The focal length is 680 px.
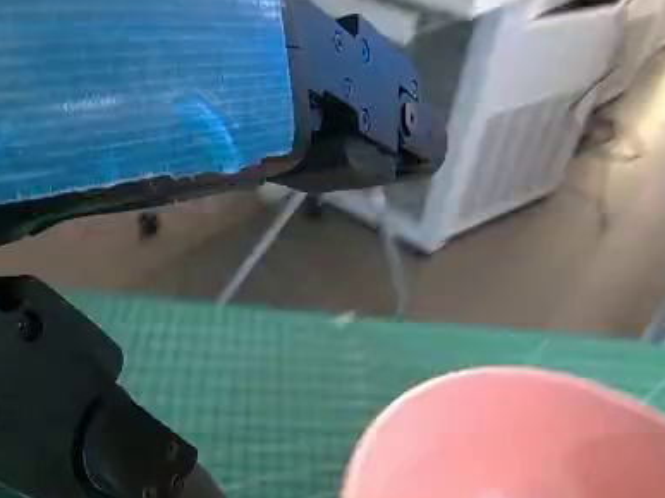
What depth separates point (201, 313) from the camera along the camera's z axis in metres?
0.48

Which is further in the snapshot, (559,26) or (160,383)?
(559,26)

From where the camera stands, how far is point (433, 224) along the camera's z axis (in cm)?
158.8

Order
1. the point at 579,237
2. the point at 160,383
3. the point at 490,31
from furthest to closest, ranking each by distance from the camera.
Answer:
the point at 579,237 → the point at 490,31 → the point at 160,383

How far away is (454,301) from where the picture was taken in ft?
4.88

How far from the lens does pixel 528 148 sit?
5.481 ft

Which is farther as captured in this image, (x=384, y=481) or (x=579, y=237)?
(x=579, y=237)

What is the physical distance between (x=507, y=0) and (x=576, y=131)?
71.6cm

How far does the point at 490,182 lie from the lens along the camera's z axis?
5.373ft

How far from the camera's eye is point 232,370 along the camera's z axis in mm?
437

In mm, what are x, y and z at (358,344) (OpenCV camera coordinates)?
(18, 68, 481)

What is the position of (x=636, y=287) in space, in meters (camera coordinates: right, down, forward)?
(0.718, 0.093, 1.634)

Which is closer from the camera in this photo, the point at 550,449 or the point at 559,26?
the point at 550,449

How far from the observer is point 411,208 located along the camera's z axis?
1.64m

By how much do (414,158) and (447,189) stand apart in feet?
4.68

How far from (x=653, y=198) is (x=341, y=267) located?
40.74 inches

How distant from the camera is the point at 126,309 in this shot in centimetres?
46.7

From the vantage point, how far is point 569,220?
185.8 centimetres

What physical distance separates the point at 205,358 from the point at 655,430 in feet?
0.87

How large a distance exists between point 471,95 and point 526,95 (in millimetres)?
197

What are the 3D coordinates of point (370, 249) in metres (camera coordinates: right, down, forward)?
(0.090, 0.003, 1.661)

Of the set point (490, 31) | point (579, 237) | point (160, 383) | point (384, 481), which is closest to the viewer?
point (384, 481)

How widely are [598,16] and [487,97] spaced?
0.37 m
